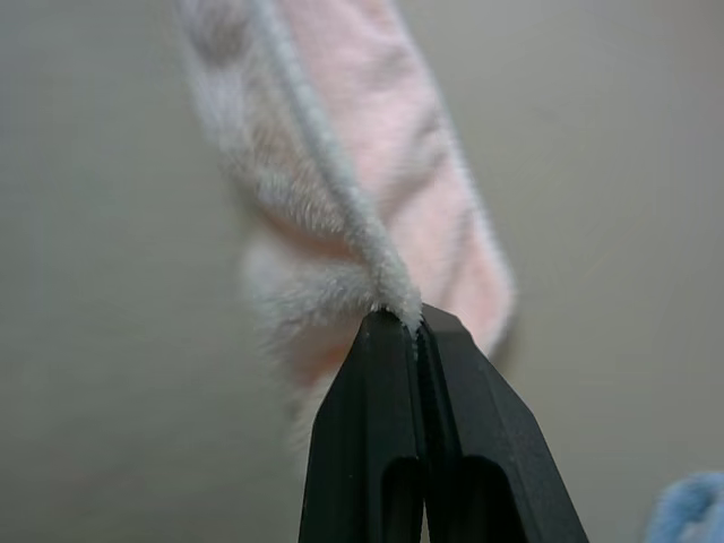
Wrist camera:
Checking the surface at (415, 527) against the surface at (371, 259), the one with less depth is the surface at (415, 527).
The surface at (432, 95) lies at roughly 0.22 meters from the camera.
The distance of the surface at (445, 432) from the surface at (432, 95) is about 0.19 meters.
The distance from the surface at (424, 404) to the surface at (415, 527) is 0.02 meters.
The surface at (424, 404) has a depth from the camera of 0.07 meters.
